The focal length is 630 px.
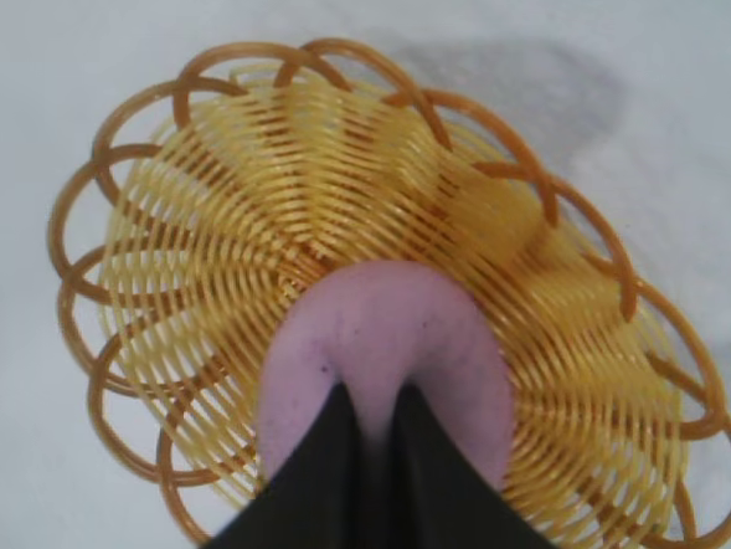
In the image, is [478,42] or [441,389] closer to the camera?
[441,389]

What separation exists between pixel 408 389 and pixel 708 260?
0.102m

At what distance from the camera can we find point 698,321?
17.3cm

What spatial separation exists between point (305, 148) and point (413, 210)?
1.25 inches

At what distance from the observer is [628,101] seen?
6.62 inches

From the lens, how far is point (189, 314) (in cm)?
17.6

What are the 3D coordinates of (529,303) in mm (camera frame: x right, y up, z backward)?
(42, -7, -161)

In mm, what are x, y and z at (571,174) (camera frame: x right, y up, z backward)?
(56, 27, -173)

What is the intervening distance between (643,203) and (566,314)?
4.3 centimetres

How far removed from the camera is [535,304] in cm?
16.1

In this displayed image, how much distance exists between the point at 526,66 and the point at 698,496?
12.9cm

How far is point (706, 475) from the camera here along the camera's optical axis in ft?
0.584

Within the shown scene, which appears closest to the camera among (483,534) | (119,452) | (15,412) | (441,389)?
(483,534)

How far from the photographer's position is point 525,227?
145 mm

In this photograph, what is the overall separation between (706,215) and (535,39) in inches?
2.58

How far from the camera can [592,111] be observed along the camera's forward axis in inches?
6.69

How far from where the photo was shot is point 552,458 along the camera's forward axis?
169mm

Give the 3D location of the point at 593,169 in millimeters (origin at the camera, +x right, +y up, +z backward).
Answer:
(62, 29, -172)

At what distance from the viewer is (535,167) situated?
13.1 centimetres

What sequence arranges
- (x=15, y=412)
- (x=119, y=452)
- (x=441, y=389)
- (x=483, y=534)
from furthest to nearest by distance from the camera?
(x=15, y=412)
(x=119, y=452)
(x=441, y=389)
(x=483, y=534)

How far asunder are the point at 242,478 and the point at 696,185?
14.4 centimetres

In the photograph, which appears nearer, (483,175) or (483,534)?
(483,534)
